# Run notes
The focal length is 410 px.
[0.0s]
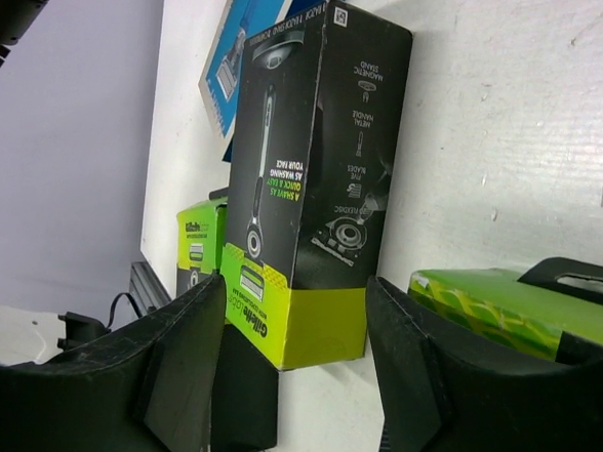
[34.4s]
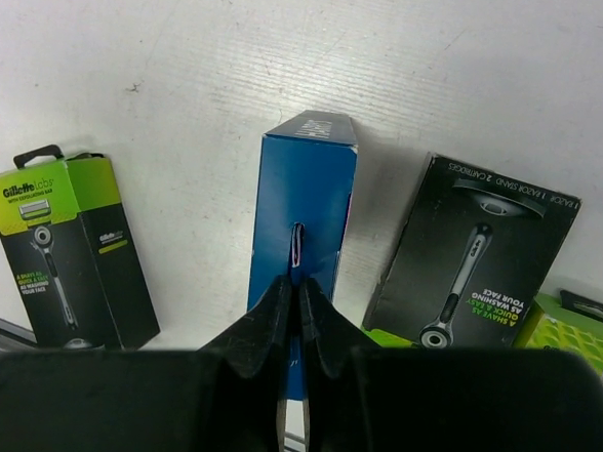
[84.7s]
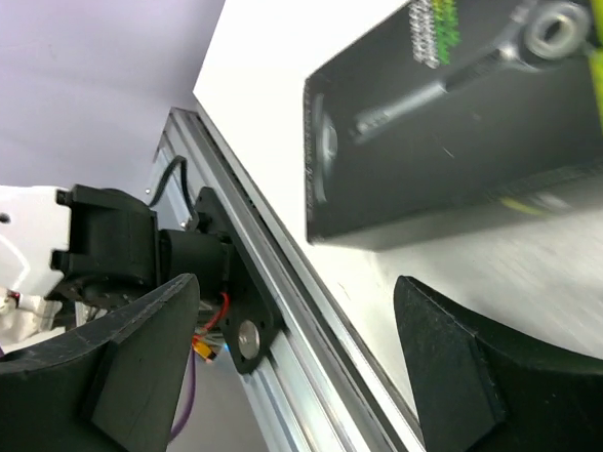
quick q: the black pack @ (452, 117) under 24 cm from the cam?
Yes.
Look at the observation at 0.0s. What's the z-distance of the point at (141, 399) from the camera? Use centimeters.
Around 7.2 cm.
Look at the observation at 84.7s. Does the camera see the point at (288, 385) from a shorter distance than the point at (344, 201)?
No.
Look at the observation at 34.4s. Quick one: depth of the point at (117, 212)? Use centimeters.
Around 37.9 cm.
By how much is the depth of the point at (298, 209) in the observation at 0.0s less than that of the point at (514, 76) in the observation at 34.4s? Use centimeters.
10.1 cm.
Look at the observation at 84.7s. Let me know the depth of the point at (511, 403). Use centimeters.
Around 6.5 cm.
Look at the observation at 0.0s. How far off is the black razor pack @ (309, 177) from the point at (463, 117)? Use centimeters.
Around 7.4 cm.
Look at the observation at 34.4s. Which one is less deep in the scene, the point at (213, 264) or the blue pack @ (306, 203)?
The blue pack @ (306, 203).
